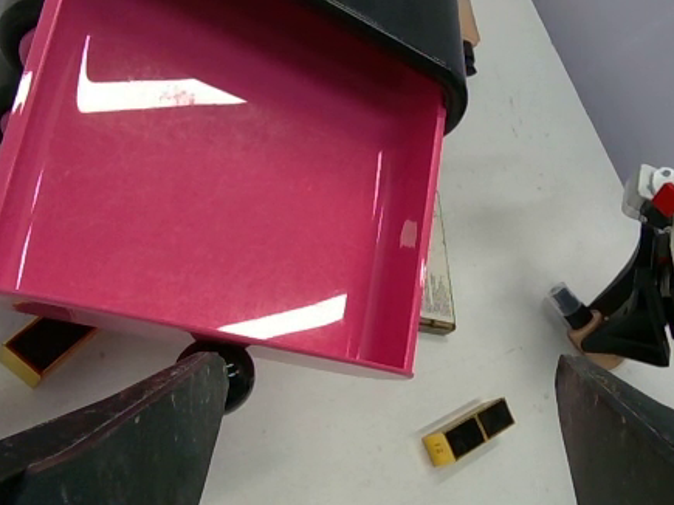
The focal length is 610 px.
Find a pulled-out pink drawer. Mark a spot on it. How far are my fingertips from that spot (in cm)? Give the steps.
Where the fingertips would meet: pixel (387, 368), depth ≈ 14.9 cm
Pulled-out pink drawer: pixel (220, 155), depth ≈ 26.5 cm
Forward = object depth - fingertip depth = 26.5 - 14.9 = 11.6 cm
Right of the fingertips ≈ -7.7 cm
Down from the fingertips ≈ -8.0 cm
Straight-line distance = sqrt(forward^2 + right^2 + down^2) = sqrt(11.6^2 + (-7.7)^2 + (-8.0)^2) = 16.1 cm
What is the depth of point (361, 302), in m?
0.301
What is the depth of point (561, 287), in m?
0.601
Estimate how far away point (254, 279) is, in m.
0.269
